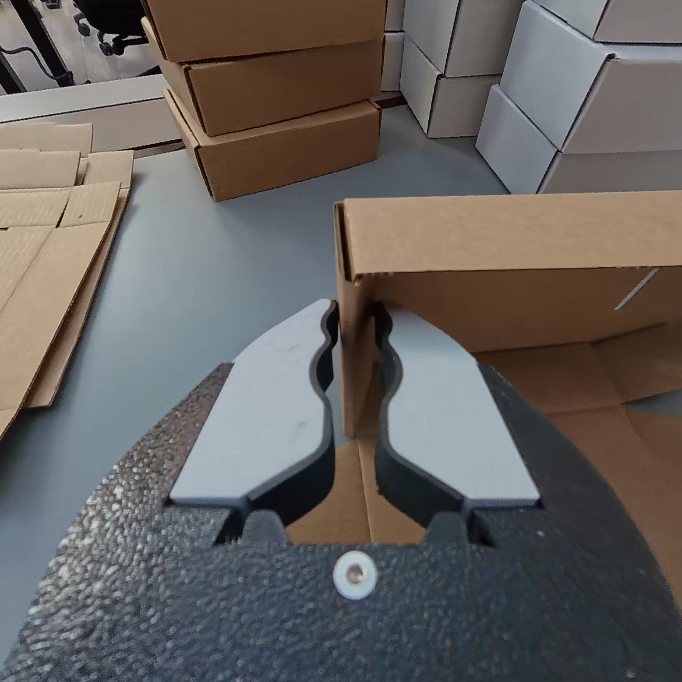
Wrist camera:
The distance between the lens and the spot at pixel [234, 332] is 213 mm.
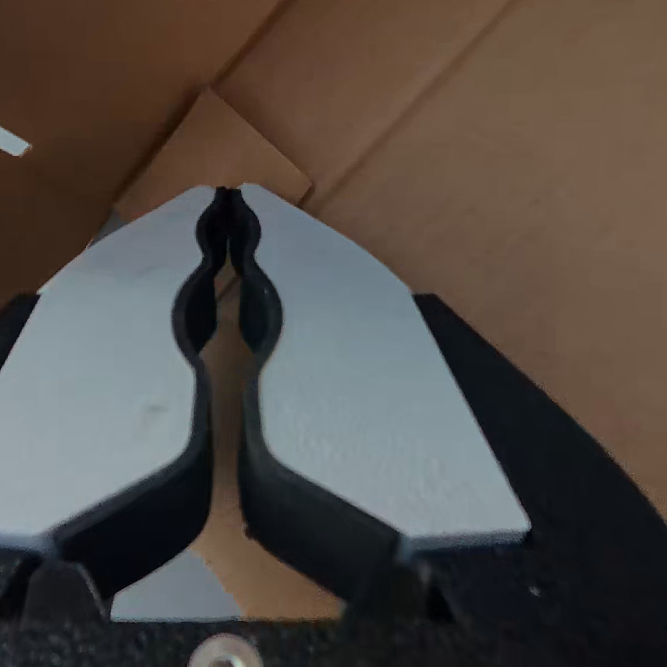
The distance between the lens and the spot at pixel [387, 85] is 140 mm.
